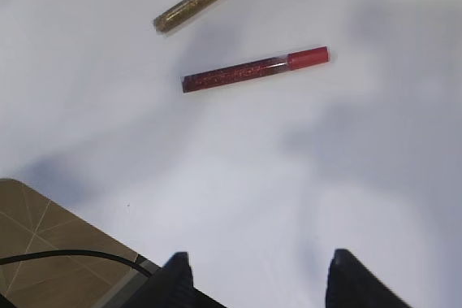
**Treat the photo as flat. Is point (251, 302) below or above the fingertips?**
below

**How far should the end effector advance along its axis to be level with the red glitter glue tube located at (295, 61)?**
24.4 centimetres

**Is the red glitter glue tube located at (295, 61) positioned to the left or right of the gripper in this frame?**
right

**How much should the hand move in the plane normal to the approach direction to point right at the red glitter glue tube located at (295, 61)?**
3.6 centimetres right and 2.4 centimetres up

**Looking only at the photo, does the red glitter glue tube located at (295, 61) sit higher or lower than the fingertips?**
higher

